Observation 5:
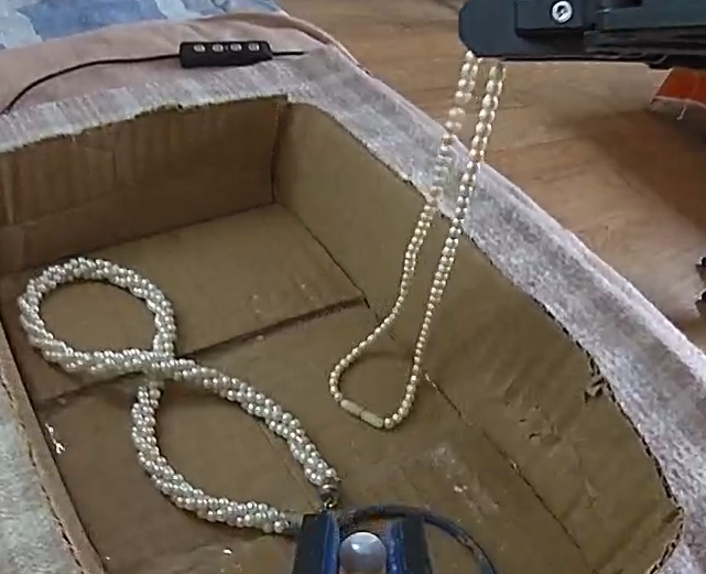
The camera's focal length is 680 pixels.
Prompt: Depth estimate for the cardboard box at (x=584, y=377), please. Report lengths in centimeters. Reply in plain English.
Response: From the lens, the cardboard box at (x=584, y=377) is about 22.5 cm away.

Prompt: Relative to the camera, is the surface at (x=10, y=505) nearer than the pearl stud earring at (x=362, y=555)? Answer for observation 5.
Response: No

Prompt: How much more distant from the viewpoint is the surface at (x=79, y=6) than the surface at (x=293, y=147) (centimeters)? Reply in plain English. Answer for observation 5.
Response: From the camera, the surface at (x=79, y=6) is more distant than the surface at (x=293, y=147) by 23.2 cm.

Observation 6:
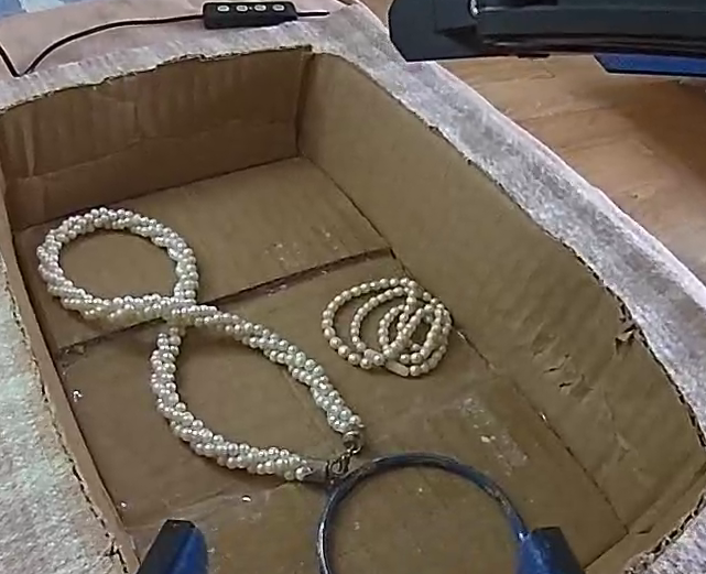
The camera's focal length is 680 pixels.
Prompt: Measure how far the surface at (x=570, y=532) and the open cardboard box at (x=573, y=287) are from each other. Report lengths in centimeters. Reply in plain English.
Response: The straight-line distance between the surface at (x=570, y=532) and the open cardboard box at (x=573, y=287) is 8.5 cm.

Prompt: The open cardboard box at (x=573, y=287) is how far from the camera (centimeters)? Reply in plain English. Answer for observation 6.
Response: The estimated depth of the open cardboard box at (x=573, y=287) from the camera is 23.0 cm.

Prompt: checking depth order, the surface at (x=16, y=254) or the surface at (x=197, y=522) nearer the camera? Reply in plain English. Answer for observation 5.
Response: Out of the surface at (x=16, y=254) and the surface at (x=197, y=522), closest to the camera is the surface at (x=197, y=522).

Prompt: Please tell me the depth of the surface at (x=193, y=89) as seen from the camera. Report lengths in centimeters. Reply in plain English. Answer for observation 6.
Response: The distance between the lens and the surface at (x=193, y=89) is 28.8 cm.

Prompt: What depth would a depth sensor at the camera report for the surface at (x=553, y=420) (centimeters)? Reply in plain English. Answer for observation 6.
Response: The surface at (x=553, y=420) lies at roughly 24.1 cm from the camera.

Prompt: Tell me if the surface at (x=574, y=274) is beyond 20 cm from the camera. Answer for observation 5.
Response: Yes

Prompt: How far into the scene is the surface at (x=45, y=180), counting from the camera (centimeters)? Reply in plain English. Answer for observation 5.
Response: In camera coordinates, the surface at (x=45, y=180) has a depth of 26.3 cm.

